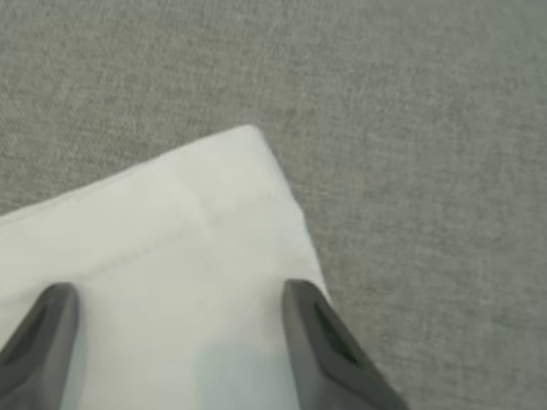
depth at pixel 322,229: 0.124 meters
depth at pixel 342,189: 0.131 meters
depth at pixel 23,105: 0.123 meters
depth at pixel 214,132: 0.130 meters
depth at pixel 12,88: 0.124 meters
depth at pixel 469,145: 0.145 meters
